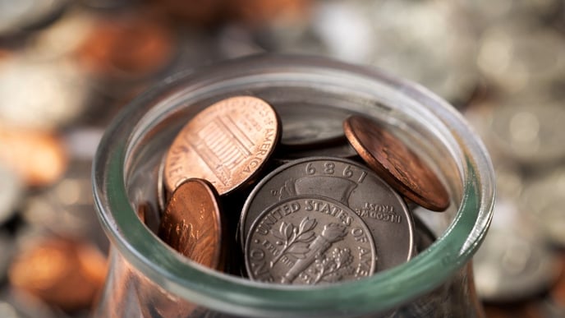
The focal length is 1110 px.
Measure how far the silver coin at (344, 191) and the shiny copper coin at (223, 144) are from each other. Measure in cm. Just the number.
2.1

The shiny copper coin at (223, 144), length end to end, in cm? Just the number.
1.9

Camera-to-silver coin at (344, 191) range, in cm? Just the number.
15.1

